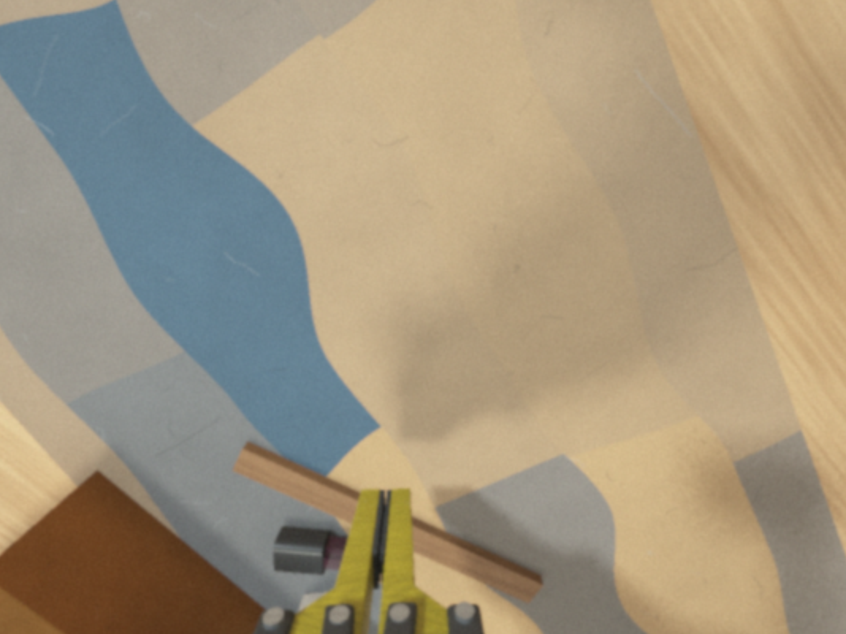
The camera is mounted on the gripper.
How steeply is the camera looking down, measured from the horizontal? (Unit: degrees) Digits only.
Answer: 70
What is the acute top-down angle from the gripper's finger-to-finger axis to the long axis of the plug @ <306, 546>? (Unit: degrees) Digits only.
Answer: 4
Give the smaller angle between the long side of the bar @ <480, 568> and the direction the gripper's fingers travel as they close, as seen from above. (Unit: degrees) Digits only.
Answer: 28
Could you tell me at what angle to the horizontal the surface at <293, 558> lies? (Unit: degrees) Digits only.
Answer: 2
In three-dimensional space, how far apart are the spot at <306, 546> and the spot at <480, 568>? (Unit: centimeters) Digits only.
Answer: 7.5
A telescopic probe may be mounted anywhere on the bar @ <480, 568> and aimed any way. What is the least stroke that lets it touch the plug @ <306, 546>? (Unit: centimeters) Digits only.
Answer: 0.7
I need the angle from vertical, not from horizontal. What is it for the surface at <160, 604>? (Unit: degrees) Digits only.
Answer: 0
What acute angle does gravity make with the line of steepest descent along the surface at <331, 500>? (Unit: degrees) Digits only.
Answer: 89
